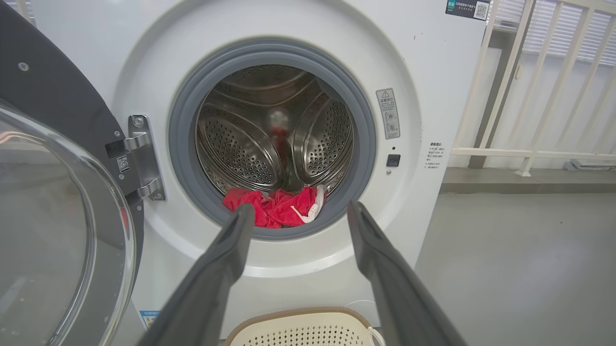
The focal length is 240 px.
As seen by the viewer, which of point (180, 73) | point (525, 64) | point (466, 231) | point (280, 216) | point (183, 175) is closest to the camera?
point (180, 73)

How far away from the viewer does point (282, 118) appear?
28.06 inches

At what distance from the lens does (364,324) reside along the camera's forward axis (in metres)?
0.48

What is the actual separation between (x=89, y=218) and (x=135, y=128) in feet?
0.51

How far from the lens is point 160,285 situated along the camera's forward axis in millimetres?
449

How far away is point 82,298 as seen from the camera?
253 mm

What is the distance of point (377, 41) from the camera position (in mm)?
326

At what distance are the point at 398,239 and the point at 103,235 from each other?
0.46m

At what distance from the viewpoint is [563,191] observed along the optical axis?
4.606 ft

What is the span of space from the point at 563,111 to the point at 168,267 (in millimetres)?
2202

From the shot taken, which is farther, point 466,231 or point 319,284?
point 466,231

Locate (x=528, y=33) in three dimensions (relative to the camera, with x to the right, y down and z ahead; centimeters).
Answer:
(121.3, -84.8, 121.9)

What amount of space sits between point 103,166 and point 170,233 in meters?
0.25

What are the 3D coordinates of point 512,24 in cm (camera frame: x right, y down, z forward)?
(110.7, -88.5, 120.6)

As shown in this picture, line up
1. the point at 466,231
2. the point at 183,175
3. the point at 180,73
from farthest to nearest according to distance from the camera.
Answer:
the point at 466,231 > the point at 183,175 > the point at 180,73

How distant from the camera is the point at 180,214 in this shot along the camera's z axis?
0.41 meters

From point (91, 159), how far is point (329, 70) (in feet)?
0.98

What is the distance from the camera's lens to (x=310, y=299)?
0.51 meters

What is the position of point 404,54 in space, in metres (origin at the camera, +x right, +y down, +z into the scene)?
(0.135, -0.187, 0.326)

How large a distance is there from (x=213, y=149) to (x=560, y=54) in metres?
1.96

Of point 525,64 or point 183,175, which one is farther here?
point 525,64

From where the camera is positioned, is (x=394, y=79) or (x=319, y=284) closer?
(x=394, y=79)

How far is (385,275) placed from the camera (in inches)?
2.71
